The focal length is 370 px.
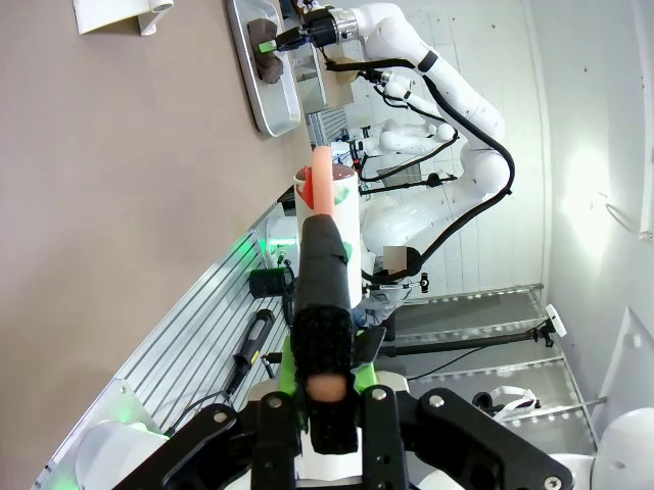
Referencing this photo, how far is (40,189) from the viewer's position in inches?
9.98

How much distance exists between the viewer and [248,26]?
695 millimetres

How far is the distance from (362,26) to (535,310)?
420.7cm

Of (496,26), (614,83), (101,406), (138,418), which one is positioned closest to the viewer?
(101,406)

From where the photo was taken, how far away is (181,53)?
0.48 metres

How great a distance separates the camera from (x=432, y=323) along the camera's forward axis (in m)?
4.27

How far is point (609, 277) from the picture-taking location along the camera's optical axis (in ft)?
8.55

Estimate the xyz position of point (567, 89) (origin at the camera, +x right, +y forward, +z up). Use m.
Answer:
(2.314, 2.855, 1.731)

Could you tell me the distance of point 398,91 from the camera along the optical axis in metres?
2.14

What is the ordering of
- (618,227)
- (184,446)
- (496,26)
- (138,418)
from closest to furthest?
(184,446), (138,418), (618,227), (496,26)

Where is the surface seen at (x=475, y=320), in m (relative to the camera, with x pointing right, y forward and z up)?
(1.684, 4.127, -0.664)

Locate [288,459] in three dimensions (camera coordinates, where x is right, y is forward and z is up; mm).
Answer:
(-11, 81, -48)

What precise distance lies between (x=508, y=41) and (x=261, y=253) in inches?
153.80

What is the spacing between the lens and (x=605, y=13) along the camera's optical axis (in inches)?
71.45

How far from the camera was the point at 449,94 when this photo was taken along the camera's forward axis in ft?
2.15

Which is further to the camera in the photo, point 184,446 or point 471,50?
point 471,50

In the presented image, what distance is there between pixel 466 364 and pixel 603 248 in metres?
1.78

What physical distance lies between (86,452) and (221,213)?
419mm

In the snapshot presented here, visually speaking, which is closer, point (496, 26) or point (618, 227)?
point (618, 227)

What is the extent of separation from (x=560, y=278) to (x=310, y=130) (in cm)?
330.9

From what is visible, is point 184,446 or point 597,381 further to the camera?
point 597,381

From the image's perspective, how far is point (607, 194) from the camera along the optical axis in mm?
2522

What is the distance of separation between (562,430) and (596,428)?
1.303ft
